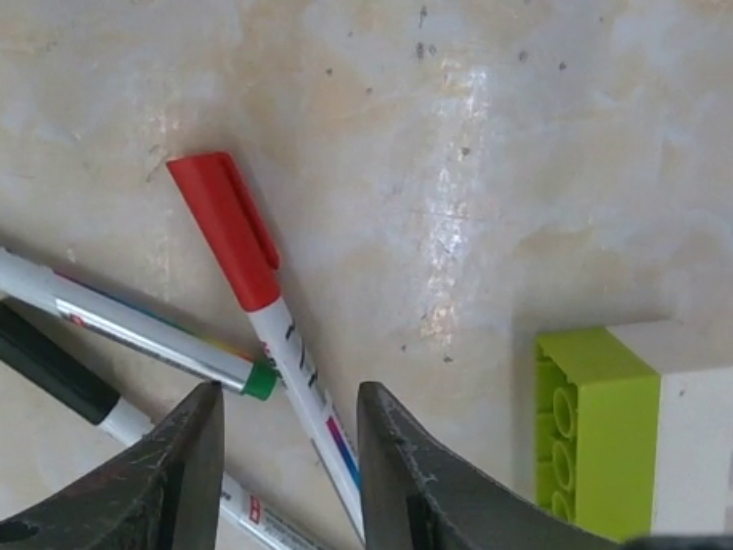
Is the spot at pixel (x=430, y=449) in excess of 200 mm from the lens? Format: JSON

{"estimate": false}

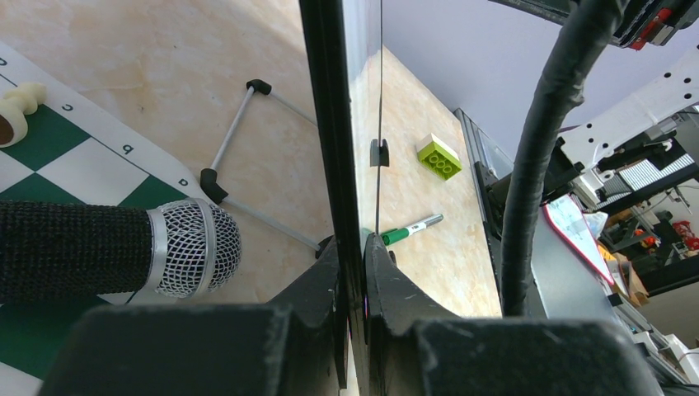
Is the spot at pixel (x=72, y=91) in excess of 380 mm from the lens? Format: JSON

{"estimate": false}

